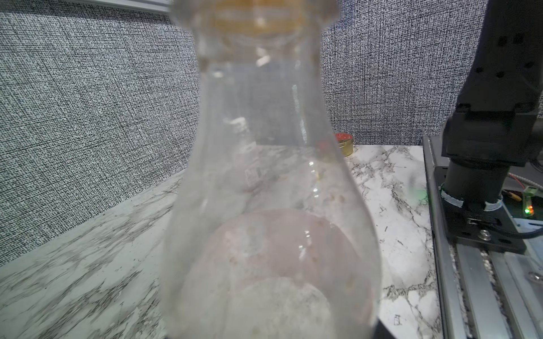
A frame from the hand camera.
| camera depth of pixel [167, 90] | 24.7 inches |
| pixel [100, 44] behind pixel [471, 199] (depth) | 8.3 inches |
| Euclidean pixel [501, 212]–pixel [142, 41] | 34.5 inches |
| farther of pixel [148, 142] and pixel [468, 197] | pixel [148, 142] |
